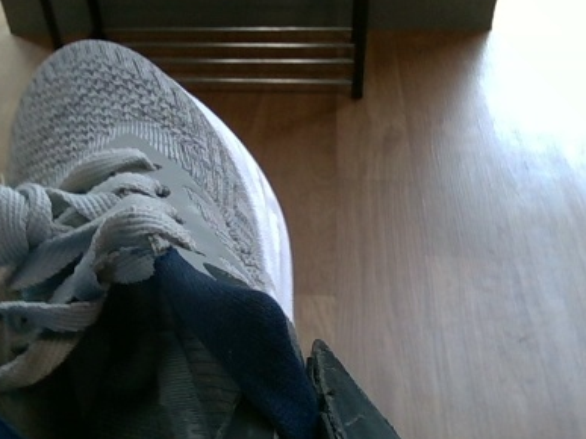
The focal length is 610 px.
lens-to-point (261,109) distance (metres): 1.008
depth reading for point (562,333) (metres): 0.697
deeper object, point (97,224) vs point (209,194): point (209,194)
point (405,239) observed depth (metres): 0.792
